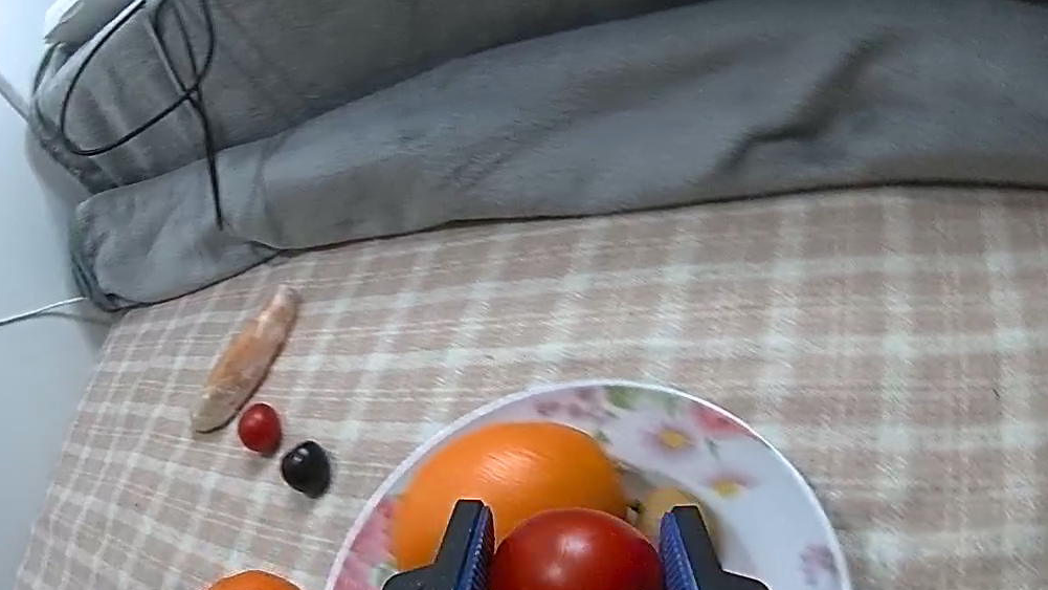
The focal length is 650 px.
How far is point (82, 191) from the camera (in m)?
0.462
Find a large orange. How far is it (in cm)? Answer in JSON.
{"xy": [514, 465], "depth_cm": 17.9}
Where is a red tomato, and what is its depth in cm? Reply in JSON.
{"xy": [573, 578], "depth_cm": 11.3}
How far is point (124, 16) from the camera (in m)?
0.298
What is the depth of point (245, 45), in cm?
32.1
